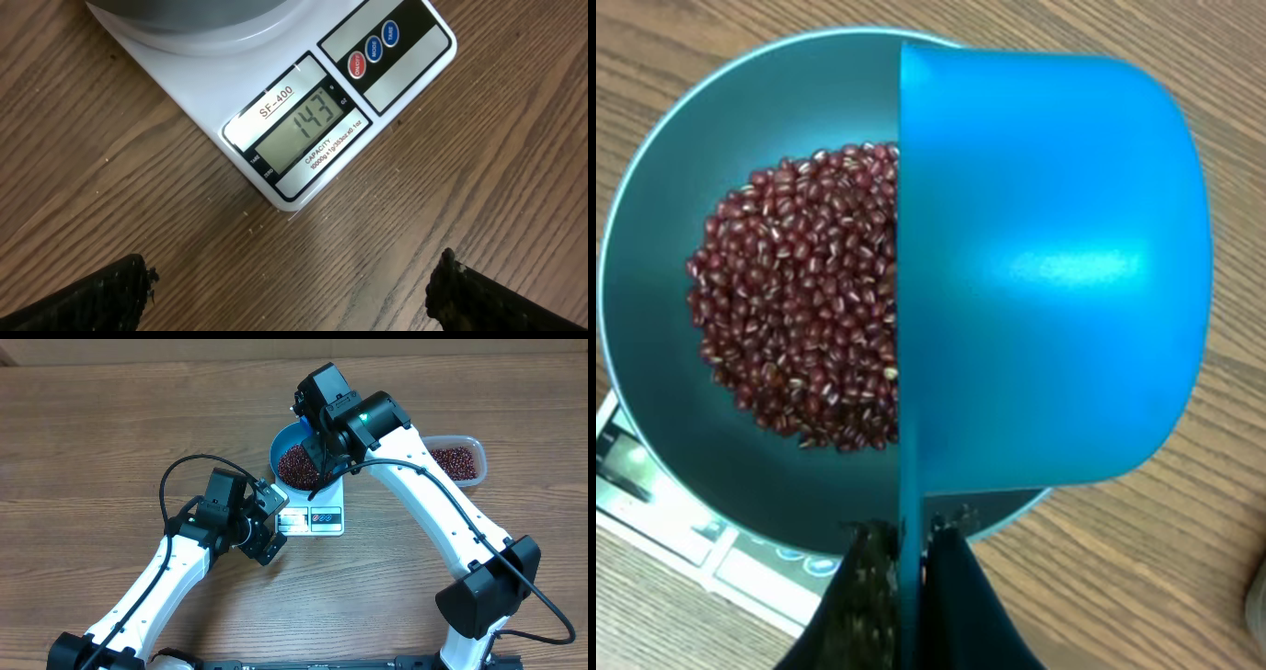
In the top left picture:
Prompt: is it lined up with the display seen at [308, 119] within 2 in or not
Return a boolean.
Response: true

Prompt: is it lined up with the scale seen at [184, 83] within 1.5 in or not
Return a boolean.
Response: false

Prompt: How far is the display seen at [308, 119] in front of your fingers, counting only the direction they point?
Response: 9.1 cm

